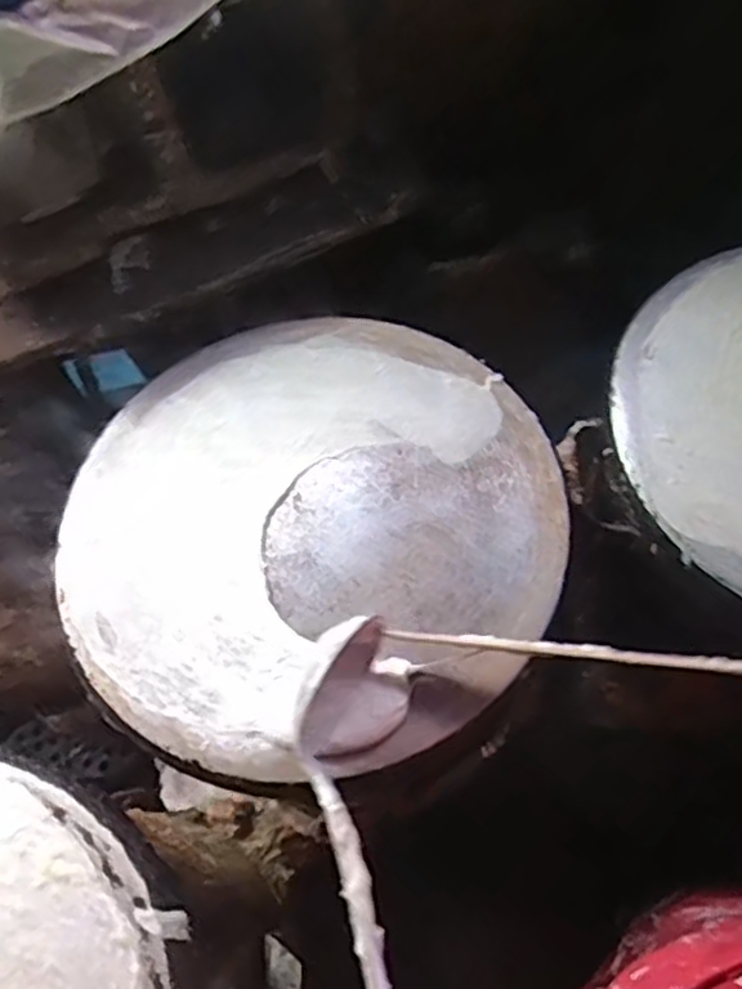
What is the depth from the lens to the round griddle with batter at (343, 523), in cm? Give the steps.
Edges: (57, 549), (570, 549)
True size across the view ~ 38.6 cm
Size in pixels = 570 - 57 = 513 px
Focal length ~ 780 px
Depth = focal length * true size / size in pixels = 780 * 38.6 / 513 = 58.7 cm
